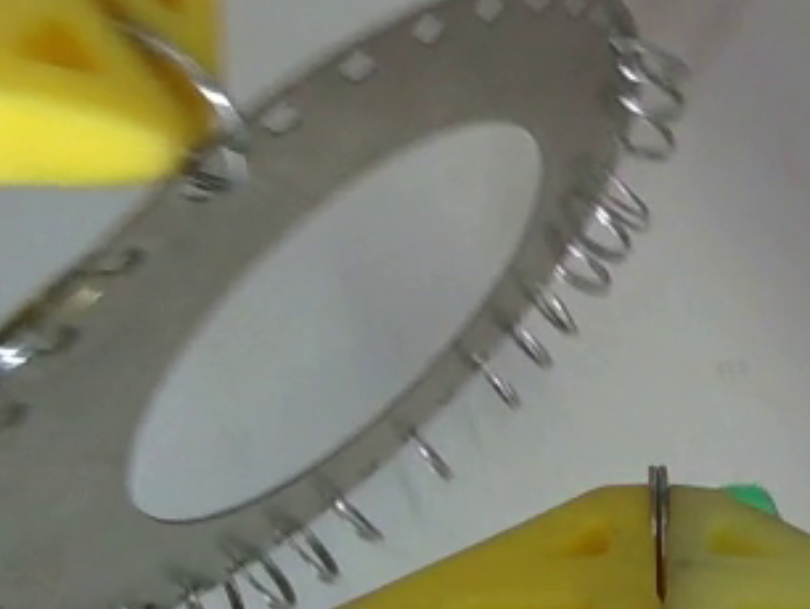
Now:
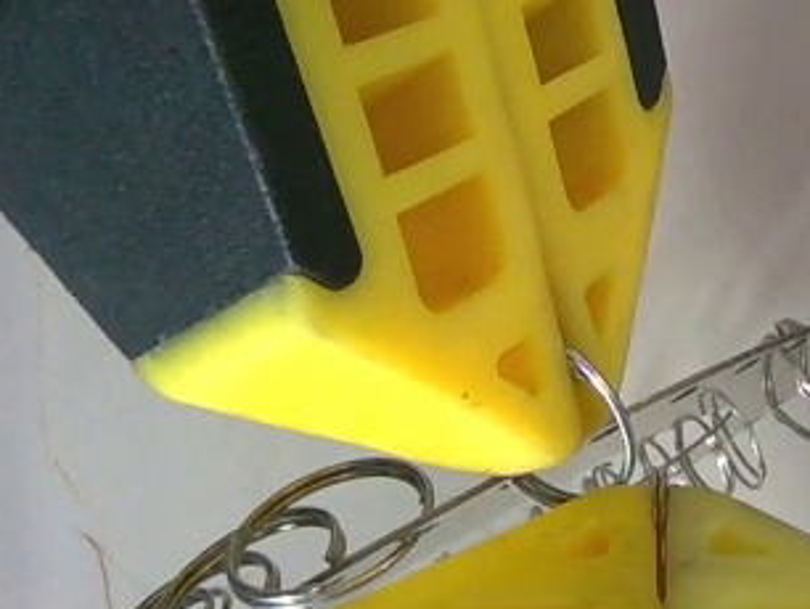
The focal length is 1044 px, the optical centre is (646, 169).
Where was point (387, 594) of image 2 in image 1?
on the gripper
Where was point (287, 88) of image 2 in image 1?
moved
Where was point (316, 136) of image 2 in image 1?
moved
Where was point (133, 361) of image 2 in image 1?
moved
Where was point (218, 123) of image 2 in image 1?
moved
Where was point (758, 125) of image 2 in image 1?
out of view
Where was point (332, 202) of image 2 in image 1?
moved
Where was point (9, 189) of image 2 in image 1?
moved
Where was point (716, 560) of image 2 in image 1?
on the gripper
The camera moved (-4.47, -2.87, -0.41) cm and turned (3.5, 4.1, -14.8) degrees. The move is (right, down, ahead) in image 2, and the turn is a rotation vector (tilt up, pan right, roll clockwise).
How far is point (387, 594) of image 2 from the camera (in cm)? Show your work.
Match in image 1: it moves with the camera, so can't triangulate
Estimated depth ≈ 7.2 cm
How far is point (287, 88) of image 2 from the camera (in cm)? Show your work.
Match in image 1: it moved, so can't triangulate
Estimated depth ≈ 7.5 cm
